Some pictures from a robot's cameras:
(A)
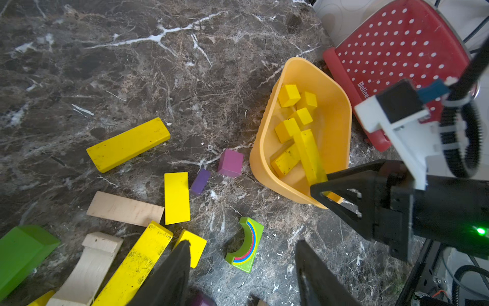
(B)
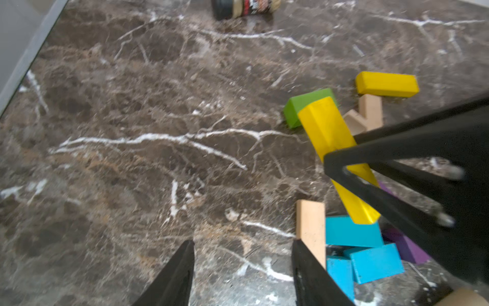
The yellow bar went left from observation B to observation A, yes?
Yes.
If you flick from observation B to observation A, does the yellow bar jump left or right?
Left.
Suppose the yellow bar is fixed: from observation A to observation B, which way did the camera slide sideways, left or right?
Left.
